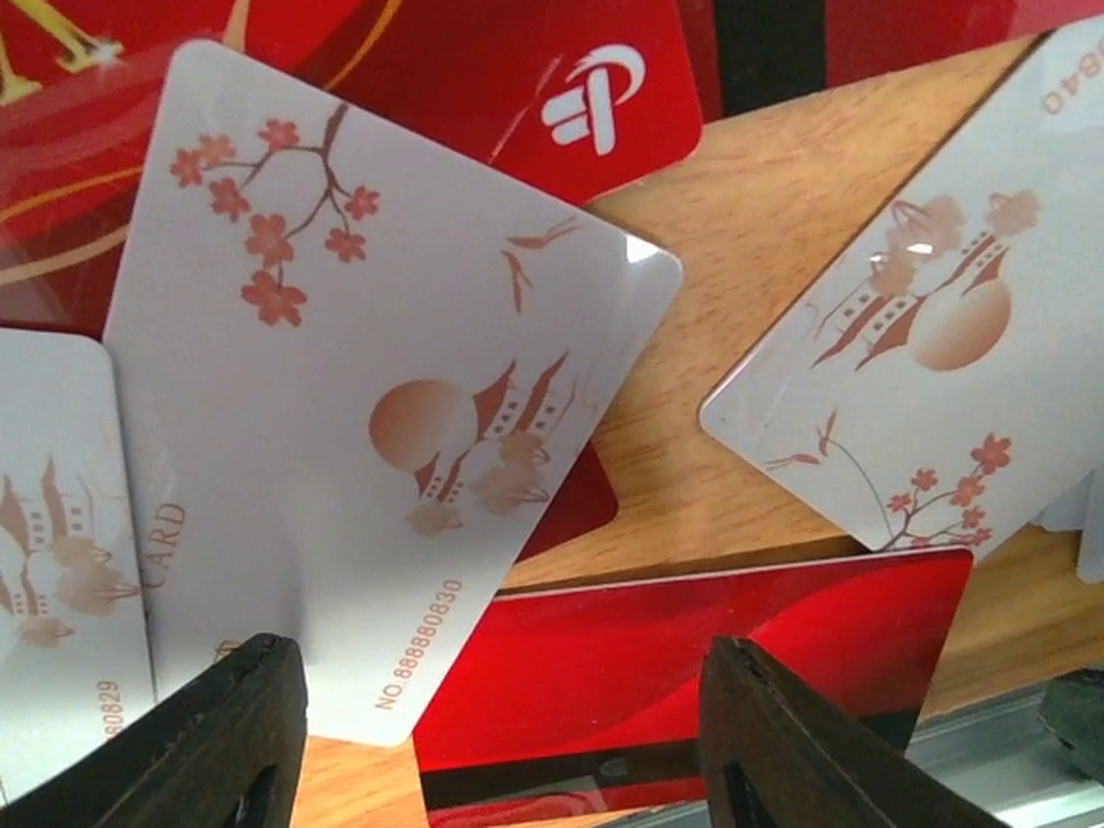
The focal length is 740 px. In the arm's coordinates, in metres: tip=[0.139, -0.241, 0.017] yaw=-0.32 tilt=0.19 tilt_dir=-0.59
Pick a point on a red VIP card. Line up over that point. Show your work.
Red VIP card: at (564, 714)
Going straight down, the gripper lands at: (490, 623)
Error right in the image ≈ 0.013 m
Error up in the image ≈ -0.022 m
Image right, in the arm's axes = (cos(yaw), sin(yaw)) = (cos(-0.32), sin(-0.32)) = (0.949, -0.315)
Image up, in the arm's axes = (-sin(yaw), cos(yaw)) = (0.315, 0.949)
Move = error right × image right + error up × image up = 0.013 × (0.949, -0.315) + (-0.022) × (0.315, 0.949) = (0.005, -0.025) m
Goal = tip + move = (0.139, -0.241) + (0.005, -0.025) = (0.144, -0.266) m
Distance to move = √(0.005² + (-0.025)²) = 0.025 m
Lined up before moving (within 0.02 m)? 0.025 ≥ 0.02, so no
